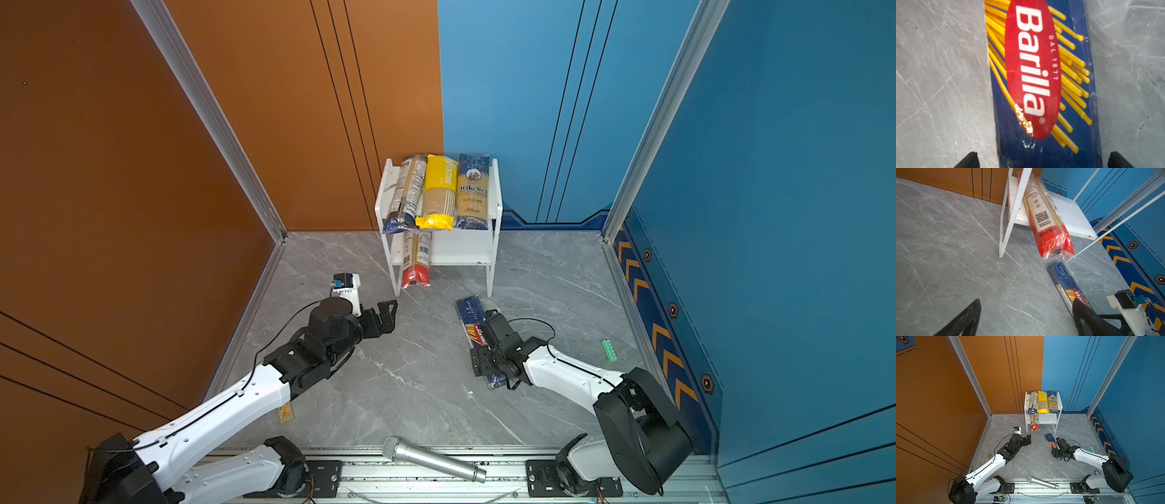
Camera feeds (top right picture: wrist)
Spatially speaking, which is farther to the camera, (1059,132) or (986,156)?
(986,156)

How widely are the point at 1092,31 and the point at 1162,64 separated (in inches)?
2.44

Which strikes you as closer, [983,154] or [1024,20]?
[1024,20]

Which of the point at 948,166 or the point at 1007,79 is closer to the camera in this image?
the point at 1007,79

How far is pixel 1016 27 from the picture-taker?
0.281ft

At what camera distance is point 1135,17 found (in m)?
0.11

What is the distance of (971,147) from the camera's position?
5.39 inches

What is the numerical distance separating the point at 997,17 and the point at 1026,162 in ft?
0.27

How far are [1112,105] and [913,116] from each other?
18.0cm

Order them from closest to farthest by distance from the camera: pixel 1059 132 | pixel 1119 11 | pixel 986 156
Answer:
1. pixel 1059 132
2. pixel 1119 11
3. pixel 986 156

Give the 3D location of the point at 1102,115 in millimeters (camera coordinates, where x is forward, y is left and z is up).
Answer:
(115, -60, -24)

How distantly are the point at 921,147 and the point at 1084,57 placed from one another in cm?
16.1

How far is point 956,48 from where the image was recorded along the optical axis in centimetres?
13.9

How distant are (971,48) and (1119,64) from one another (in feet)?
0.43

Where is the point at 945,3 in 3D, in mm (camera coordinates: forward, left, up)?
(142, 79, 71)

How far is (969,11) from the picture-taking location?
0.450 ft

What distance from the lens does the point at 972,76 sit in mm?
137

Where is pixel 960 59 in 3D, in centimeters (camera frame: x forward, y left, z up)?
(13.9, 6.3, 2.1)

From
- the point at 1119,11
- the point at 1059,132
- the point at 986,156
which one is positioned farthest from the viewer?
the point at 986,156

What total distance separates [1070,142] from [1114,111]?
0.06 meters

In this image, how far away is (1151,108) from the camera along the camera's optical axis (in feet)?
0.35

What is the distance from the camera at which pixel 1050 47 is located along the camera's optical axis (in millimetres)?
83

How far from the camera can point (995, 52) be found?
0.305ft
